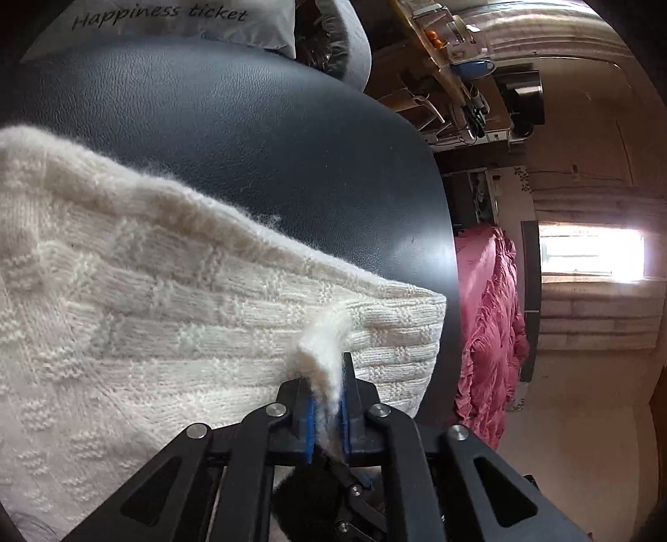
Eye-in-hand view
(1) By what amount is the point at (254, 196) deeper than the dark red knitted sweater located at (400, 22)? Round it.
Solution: I don't see any dark red knitted sweater in this image.
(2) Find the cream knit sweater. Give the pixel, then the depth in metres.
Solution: (167, 325), 0.10 metres
